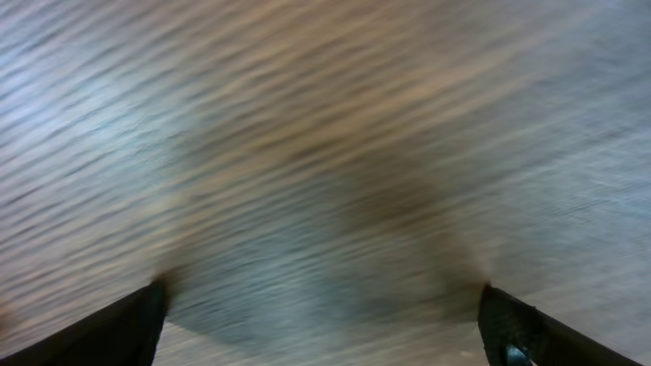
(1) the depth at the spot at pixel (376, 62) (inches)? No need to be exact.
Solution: 3 in
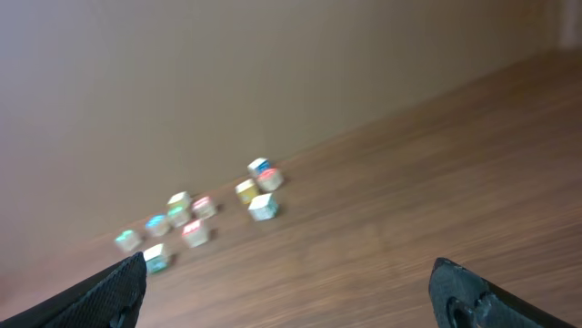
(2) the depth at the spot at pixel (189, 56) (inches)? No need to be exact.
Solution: 22 in
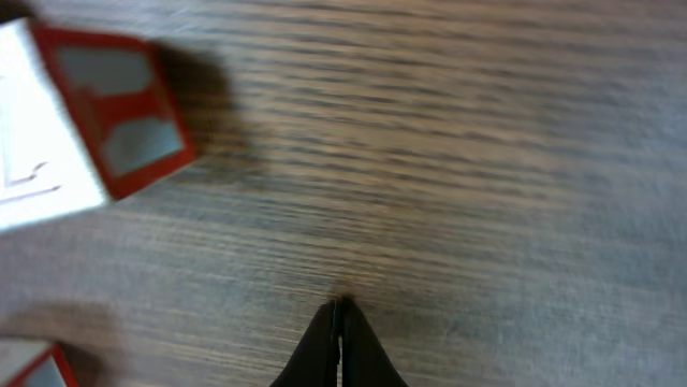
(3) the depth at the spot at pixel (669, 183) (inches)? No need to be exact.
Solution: 3 in
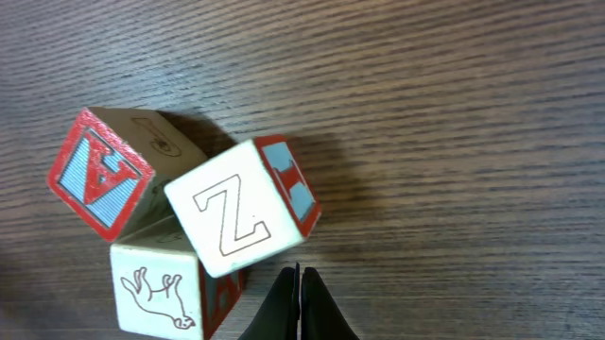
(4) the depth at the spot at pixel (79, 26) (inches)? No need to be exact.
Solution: 5 in
